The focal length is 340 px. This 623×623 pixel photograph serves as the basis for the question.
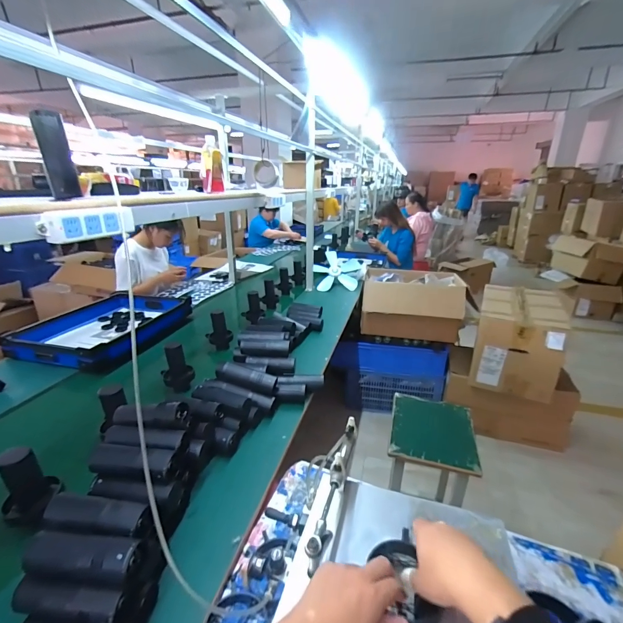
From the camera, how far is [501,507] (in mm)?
1501

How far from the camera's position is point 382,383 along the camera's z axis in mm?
2126

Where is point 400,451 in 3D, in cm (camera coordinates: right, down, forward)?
(26.2, 41.1, 98.4)

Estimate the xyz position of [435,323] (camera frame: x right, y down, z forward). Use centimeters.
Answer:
(72.0, 6.8, 194.7)

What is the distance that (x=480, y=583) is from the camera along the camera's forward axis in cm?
34.0

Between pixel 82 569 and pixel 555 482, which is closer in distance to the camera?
pixel 82 569

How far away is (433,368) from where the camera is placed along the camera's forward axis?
6.660ft

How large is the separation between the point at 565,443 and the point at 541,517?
47.2 cm

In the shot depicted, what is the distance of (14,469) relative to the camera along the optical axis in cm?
63.6

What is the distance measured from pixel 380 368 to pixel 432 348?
1.103ft

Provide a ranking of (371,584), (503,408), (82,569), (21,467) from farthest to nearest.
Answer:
(503,408) > (21,467) > (82,569) > (371,584)

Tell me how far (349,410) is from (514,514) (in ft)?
3.329

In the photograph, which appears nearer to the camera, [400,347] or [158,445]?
[158,445]

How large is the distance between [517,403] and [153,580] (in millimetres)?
1872

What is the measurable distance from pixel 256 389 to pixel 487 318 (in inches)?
49.54

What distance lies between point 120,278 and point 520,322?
2.134 m

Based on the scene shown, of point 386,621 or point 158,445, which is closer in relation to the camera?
point 386,621

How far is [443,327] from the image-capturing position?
1.941 m

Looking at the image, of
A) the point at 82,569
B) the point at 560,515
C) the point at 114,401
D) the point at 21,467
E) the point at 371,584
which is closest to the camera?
the point at 371,584

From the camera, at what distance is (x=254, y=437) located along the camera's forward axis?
2.955 ft

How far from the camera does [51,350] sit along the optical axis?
1.257 metres

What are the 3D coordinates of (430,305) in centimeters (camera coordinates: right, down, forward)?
(68.3, -3.4, 192.8)

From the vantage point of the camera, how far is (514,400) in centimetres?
182.9
